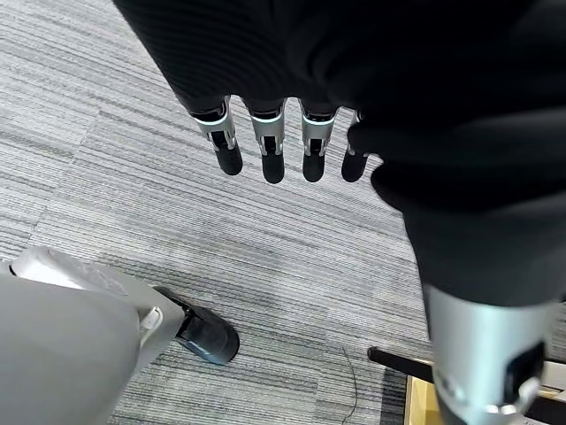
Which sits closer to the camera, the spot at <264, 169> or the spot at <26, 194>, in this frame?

the spot at <264, 169>

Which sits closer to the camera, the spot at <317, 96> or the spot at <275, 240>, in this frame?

the spot at <317, 96>

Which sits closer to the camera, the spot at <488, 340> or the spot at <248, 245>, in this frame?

the spot at <488, 340>

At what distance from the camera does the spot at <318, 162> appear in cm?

18.9 cm

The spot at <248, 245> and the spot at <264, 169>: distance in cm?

35.3 cm

